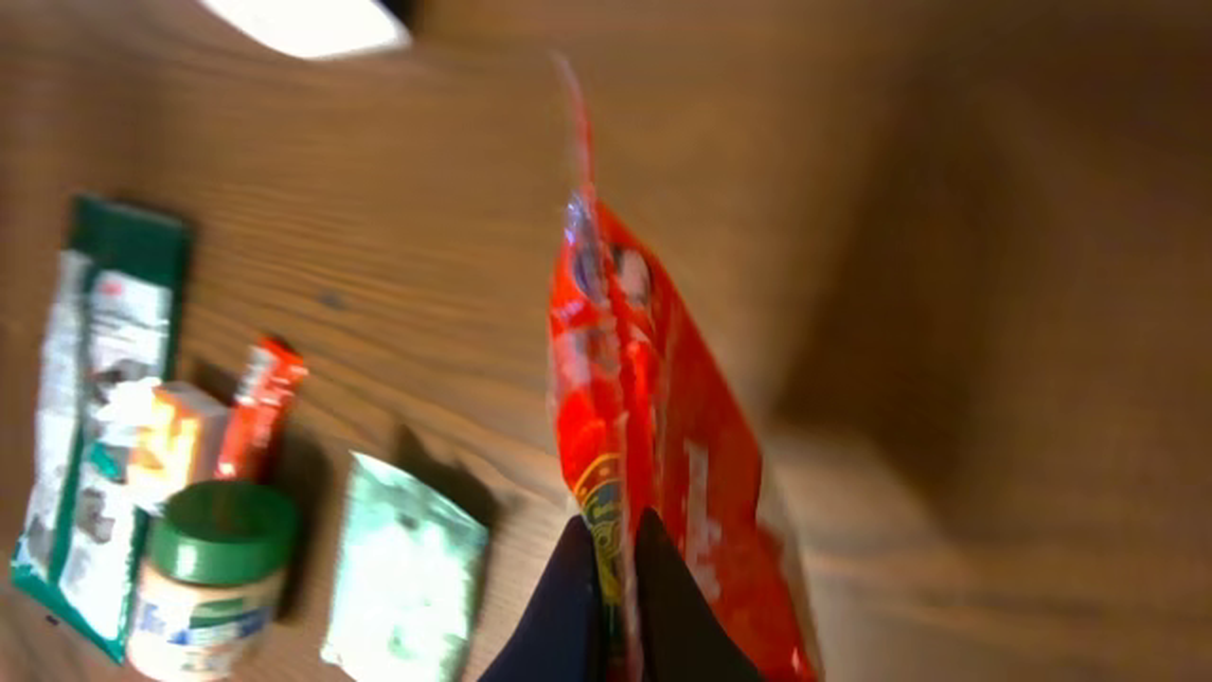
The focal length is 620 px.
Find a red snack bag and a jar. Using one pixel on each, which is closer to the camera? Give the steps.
Red snack bag: at (275, 372), depth ≈ 35.1 cm
Jar: at (220, 540), depth ≈ 30.0 cm
Comparison: 30.0 < 35.1
Answer: jar
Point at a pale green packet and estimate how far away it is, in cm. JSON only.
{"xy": [413, 542], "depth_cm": 28.5}
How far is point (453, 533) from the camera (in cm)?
28.3
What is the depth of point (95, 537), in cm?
41.0
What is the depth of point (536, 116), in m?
0.286
